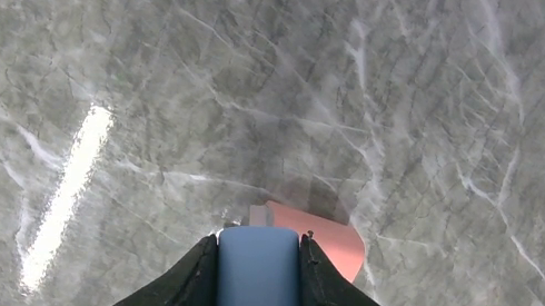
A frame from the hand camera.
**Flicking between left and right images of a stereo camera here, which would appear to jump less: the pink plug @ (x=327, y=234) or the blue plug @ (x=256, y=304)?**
the pink plug

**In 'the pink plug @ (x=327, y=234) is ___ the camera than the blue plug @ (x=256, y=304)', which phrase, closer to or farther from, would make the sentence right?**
farther from

